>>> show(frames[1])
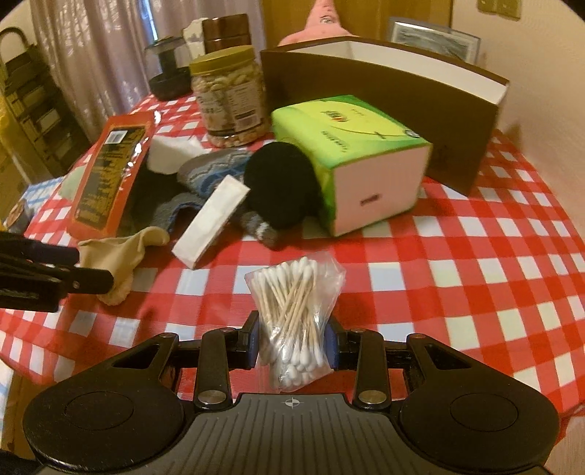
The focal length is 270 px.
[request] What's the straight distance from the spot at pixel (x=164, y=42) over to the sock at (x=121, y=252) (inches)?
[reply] 22.5in
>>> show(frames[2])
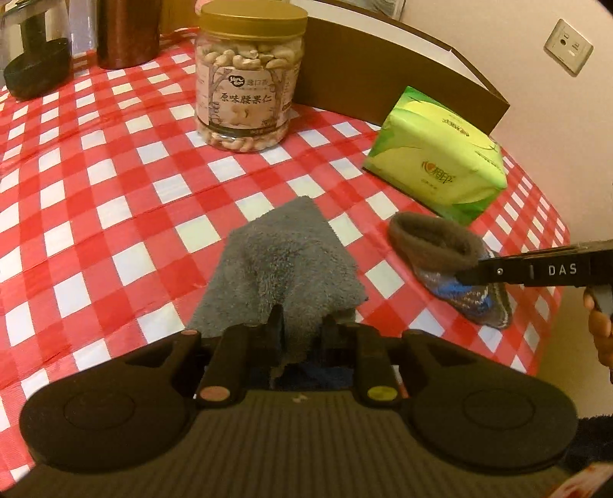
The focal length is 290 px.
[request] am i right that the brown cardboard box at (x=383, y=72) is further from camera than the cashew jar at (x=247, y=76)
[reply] yes
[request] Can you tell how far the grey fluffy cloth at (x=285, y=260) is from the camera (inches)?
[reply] 5.2in
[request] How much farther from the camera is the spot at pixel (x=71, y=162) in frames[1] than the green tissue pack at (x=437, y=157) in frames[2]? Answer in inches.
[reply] 51.9in
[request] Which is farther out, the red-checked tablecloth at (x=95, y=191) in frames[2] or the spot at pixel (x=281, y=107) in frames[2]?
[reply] the spot at pixel (x=281, y=107) in frames[2]
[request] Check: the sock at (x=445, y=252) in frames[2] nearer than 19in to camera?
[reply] yes
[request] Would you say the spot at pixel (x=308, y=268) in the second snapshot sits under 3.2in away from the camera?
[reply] no
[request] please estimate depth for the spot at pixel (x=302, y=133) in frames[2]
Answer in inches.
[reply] 11.9in
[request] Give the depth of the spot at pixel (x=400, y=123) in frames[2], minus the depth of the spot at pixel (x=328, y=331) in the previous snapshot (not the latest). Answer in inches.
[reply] 4.1in
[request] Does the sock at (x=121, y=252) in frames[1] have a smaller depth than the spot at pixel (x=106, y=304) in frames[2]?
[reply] no
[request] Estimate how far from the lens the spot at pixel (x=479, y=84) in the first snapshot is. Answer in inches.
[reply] 12.6in
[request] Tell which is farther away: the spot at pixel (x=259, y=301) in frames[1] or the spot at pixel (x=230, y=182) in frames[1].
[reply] the spot at pixel (x=230, y=182) in frames[1]
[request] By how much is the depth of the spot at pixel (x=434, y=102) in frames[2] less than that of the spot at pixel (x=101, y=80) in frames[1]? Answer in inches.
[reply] 38.9in
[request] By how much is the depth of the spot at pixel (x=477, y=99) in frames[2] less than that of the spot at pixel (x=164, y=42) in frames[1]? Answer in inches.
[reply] 6.4in
